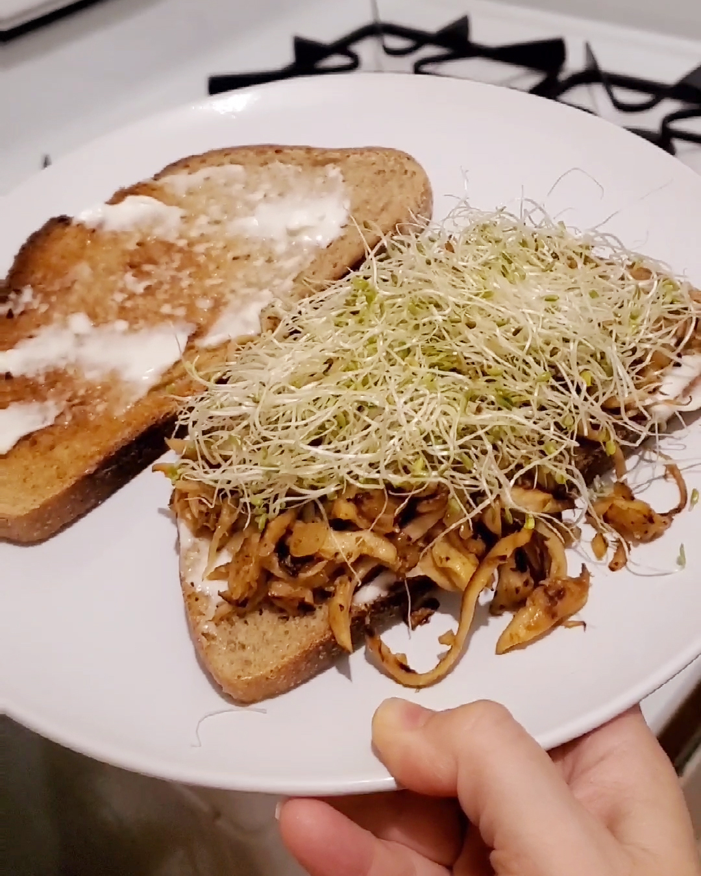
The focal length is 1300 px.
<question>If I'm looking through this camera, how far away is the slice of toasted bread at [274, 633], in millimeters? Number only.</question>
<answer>295</answer>
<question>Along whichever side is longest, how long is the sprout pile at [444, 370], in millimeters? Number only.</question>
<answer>128</answer>
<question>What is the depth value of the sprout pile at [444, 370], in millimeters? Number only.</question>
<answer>307</answer>
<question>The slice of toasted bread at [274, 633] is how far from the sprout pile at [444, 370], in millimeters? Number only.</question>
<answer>74</answer>
